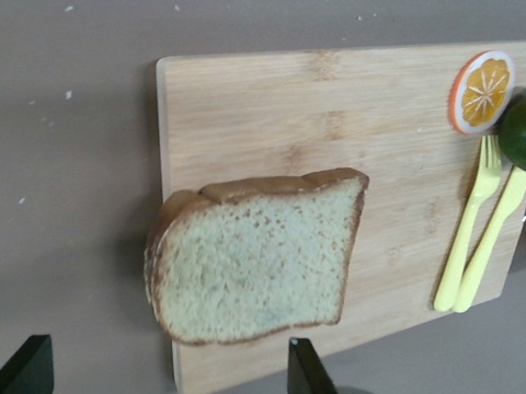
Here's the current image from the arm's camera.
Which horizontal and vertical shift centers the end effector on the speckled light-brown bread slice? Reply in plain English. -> 0.045 m right and 0.011 m up, then it's aligned.
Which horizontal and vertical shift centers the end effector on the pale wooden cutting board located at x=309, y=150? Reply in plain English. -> 0.080 m right and 0.076 m up, then it's aligned.
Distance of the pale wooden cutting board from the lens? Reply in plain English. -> I'd estimate 0.269 m.
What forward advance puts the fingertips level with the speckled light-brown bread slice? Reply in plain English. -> Around 0.099 m to go.
